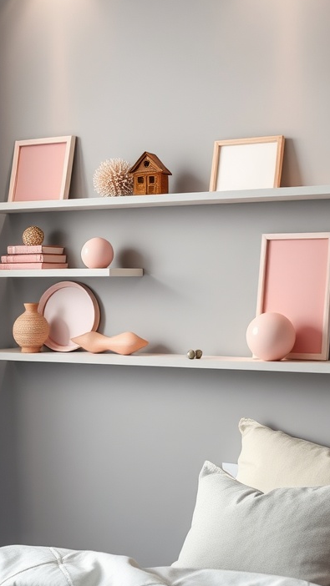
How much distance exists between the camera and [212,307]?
2.86 meters

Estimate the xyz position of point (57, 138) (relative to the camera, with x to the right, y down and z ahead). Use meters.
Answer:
(-0.39, -0.56, 3.13)

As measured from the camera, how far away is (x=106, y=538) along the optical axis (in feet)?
10.1

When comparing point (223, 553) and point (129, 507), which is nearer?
point (223, 553)

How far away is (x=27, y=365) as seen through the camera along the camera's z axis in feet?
10.7

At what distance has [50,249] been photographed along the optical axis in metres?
3.05

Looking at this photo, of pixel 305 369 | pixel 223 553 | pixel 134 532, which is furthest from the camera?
pixel 134 532

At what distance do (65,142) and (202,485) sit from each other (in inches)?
53.5

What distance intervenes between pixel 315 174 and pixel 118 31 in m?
0.90

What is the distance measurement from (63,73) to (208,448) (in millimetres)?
1436

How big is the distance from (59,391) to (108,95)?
3.54 feet

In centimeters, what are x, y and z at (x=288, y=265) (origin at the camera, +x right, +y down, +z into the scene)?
(39, -9, 270)

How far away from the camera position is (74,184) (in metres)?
3.12

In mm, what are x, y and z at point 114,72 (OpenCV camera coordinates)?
(-175, -774, 3038)

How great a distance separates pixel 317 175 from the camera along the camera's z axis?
2678 mm

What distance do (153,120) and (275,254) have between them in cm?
65

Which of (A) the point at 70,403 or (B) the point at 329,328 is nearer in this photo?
(B) the point at 329,328

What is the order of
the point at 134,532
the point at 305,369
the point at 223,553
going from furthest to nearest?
1. the point at 134,532
2. the point at 305,369
3. the point at 223,553

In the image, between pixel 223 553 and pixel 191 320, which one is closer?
pixel 223 553

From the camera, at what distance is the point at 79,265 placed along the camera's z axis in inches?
123

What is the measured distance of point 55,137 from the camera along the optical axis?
10.3 ft

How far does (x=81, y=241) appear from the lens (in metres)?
3.12

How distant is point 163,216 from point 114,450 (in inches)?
33.1
